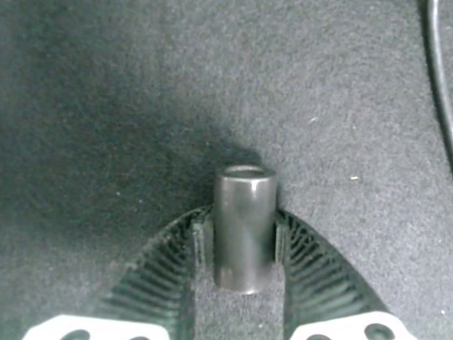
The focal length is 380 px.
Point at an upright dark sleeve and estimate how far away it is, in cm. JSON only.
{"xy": [246, 228], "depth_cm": 10.8}
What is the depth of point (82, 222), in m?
0.124
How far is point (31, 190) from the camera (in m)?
0.121
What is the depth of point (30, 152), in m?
0.119
